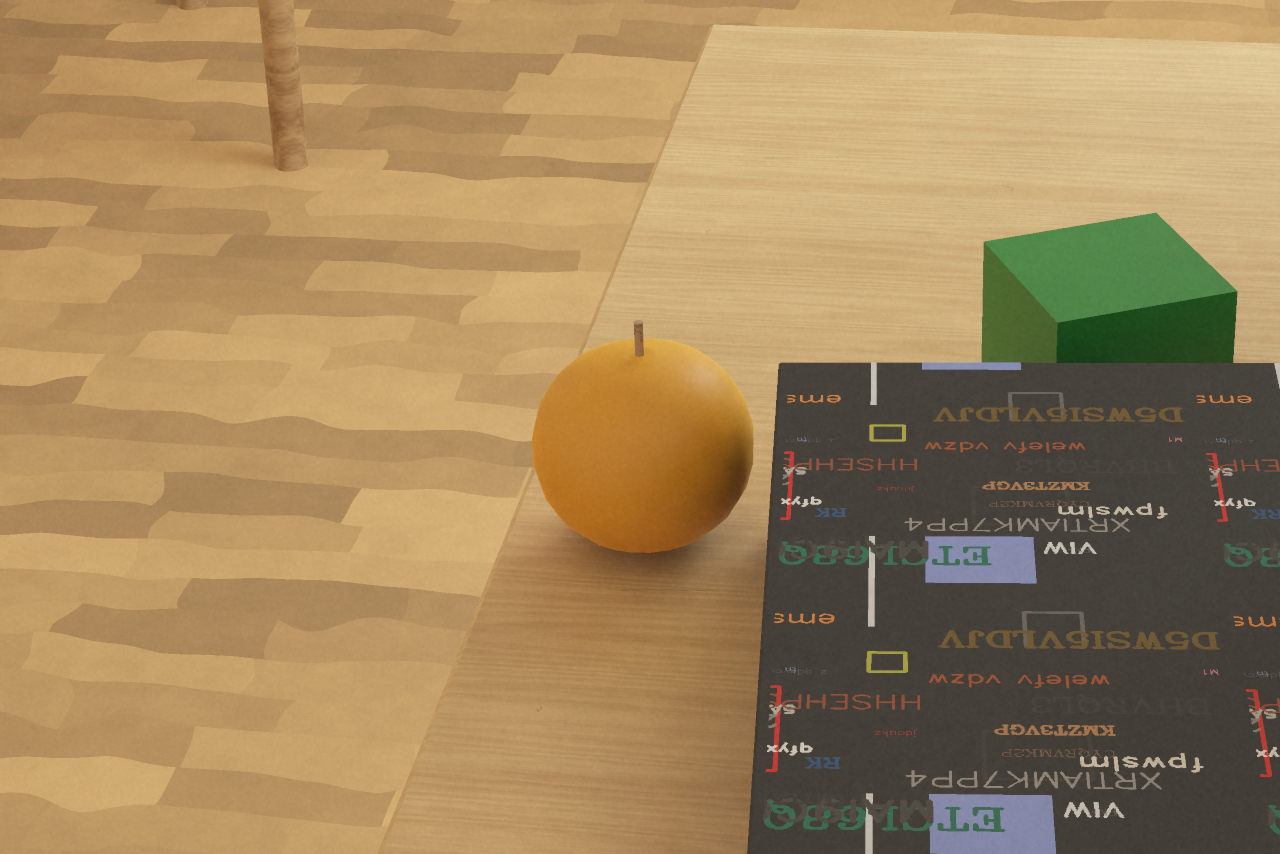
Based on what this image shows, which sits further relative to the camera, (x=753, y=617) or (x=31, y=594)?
(x=31, y=594)

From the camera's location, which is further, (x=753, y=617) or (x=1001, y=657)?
(x=753, y=617)

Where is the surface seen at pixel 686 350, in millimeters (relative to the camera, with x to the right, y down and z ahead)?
(13, -21, 908)

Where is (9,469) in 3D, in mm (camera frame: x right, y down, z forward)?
(-434, 29, 2236)

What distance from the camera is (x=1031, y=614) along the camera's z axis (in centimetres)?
78.5

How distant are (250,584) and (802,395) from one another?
125.0 centimetres

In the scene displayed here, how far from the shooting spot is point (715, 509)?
90.0 centimetres

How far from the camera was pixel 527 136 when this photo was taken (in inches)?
105.98

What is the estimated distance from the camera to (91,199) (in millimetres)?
2615

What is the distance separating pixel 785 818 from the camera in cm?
71.7

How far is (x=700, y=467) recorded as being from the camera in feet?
2.92

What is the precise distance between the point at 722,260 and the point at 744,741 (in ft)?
0.91

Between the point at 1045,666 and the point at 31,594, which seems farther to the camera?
the point at 31,594

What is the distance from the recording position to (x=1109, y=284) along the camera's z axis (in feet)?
3.06

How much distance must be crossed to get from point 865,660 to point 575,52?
211.2cm

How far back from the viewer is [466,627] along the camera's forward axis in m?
2.04

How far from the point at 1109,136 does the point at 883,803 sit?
0.49 m

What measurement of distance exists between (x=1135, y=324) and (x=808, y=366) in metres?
0.10

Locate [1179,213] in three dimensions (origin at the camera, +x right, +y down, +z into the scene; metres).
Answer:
(0.182, -0.072, 1.098)

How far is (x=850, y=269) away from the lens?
42.15 inches

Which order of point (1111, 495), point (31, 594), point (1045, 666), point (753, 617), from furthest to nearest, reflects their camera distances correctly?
point (31, 594) > point (753, 617) > point (1111, 495) > point (1045, 666)

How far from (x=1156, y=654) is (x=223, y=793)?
119.4cm

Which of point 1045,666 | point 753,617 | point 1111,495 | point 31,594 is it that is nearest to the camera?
point 1045,666
